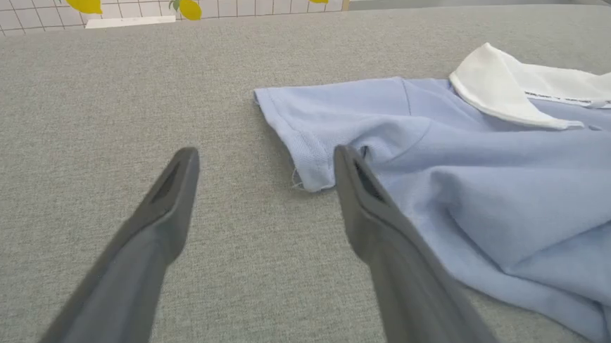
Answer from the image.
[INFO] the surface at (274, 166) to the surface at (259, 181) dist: 16 mm
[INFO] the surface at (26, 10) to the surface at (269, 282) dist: 927 mm
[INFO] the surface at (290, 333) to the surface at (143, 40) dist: 315 mm
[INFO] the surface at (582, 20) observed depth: 481 mm
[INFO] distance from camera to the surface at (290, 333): 178 mm
